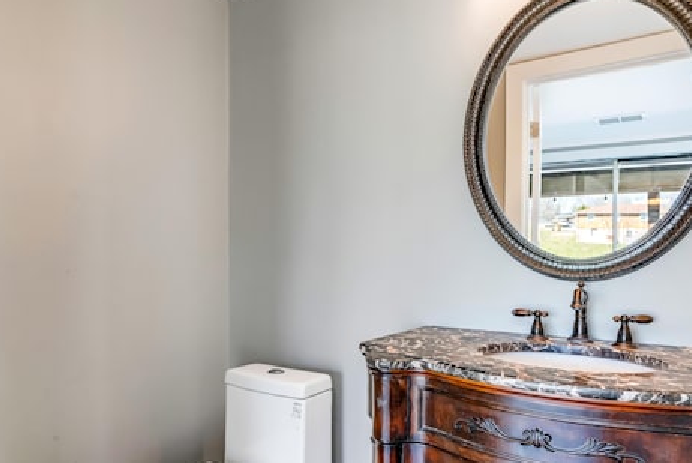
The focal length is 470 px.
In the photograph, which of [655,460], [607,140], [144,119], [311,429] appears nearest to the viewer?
[655,460]

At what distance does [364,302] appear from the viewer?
182cm

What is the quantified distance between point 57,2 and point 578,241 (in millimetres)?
1858

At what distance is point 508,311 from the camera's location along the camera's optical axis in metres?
1.49

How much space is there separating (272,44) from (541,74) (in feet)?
3.88

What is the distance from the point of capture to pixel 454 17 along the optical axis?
1.66m

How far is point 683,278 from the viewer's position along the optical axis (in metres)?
1.24

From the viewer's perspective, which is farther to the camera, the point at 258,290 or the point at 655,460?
the point at 258,290

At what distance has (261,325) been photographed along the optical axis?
2119 millimetres

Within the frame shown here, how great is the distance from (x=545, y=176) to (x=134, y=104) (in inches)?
60.6

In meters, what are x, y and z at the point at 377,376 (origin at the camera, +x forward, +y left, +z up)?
(1.19, -0.08, -0.37)

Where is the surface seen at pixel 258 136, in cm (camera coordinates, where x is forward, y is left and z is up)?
(217, 39, 42)

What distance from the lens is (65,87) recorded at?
1.68 metres

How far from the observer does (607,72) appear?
139cm

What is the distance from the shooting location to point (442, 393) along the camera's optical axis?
1.11 meters

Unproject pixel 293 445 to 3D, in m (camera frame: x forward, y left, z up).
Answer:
(1.62, 0.18, -0.76)

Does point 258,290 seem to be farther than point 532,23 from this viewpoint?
Yes

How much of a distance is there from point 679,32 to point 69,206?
1936 mm

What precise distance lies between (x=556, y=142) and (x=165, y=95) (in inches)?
60.1

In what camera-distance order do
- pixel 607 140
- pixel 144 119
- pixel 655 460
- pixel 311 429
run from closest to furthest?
pixel 655 460 → pixel 607 140 → pixel 311 429 → pixel 144 119

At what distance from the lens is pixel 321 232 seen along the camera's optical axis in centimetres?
194

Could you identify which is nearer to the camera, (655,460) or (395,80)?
(655,460)

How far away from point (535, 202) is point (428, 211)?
0.37m
